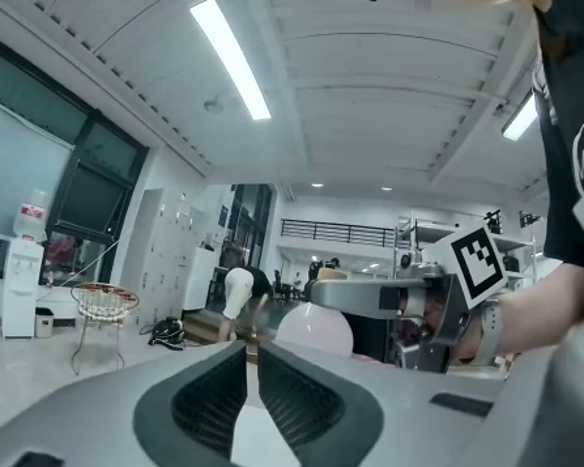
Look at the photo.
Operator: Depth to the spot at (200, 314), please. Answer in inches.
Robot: about 108.1in
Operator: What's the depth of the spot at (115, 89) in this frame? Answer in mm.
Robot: about 1438mm
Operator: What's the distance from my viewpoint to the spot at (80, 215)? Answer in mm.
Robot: about 1524mm
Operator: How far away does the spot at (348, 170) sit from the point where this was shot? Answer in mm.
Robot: about 3045mm
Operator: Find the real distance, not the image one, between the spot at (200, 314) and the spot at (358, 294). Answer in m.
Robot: about 3.221m
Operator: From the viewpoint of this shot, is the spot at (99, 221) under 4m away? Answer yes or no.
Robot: yes
